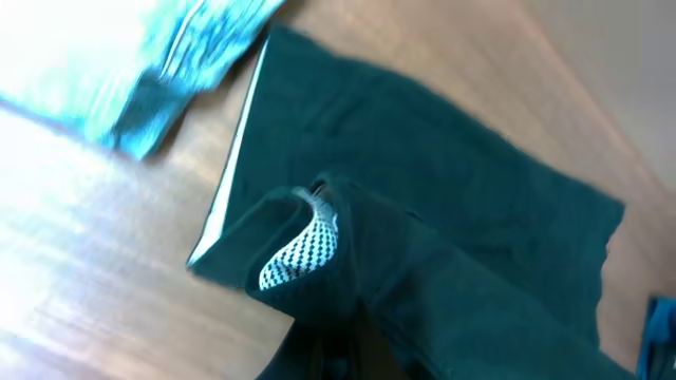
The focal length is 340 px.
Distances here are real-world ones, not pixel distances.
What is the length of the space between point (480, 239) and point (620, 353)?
0.318 metres

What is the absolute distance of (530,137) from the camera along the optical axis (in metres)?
0.409

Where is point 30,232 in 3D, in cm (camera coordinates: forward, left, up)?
(22.6, 20.5, -2.8)

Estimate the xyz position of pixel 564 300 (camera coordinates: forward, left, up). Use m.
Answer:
(0.430, -0.286, -0.139)

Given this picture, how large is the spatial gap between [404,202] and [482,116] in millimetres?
142

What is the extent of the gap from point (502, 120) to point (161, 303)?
1.266 feet

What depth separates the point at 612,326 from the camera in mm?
471

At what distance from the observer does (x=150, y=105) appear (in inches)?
9.11

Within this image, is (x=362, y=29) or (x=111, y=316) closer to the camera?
(x=111, y=316)

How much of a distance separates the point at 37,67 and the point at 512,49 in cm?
43.8

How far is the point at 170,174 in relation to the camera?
25.9 cm

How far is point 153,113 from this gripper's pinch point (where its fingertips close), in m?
0.206

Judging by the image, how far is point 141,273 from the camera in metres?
0.251

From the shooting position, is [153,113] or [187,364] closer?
[153,113]

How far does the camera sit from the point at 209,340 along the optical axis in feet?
0.880

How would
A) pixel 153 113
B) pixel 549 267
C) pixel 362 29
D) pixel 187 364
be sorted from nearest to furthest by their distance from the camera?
1. pixel 153 113
2. pixel 187 364
3. pixel 362 29
4. pixel 549 267

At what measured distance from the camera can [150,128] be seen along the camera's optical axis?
0.233 m

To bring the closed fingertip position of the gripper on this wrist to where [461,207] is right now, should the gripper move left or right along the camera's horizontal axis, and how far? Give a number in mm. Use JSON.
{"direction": "right", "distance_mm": 130}

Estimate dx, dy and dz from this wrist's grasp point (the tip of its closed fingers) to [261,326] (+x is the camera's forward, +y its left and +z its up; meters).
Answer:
(0.189, 0.063, -0.079)

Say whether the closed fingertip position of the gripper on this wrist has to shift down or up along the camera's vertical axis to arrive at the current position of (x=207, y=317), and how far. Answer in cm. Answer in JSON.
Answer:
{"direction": "down", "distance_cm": 6.6}

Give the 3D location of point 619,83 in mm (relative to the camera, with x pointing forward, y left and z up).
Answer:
(419, -347, 133)

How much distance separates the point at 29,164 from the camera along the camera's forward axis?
226 mm

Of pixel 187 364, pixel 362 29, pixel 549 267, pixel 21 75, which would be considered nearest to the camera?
pixel 21 75

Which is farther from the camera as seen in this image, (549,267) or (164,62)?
(549,267)

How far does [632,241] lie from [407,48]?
1.443 feet

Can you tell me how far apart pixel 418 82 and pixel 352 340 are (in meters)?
0.322

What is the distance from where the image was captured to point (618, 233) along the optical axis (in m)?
0.476
